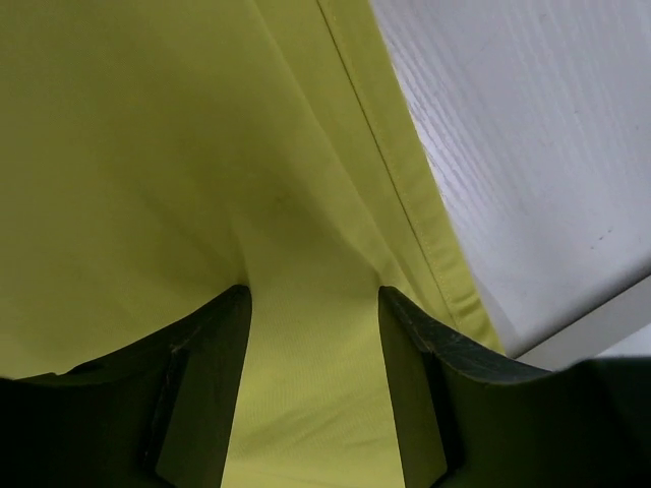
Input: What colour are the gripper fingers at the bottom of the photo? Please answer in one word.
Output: Black
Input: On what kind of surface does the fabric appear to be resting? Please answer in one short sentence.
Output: The fabric appears to be resting on a white surface with a faint grain.
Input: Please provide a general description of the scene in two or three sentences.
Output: A yellow cloth with a stitched hem covers most of the view and lies over a white surface with a faint grain. Two dark gripper fingers extend into the view from the bottom, with the cloth visible between them.
Input: Depth estimate for the spot at (x=311, y=148), please. A rough figure will do.
Output: approximately 13cm
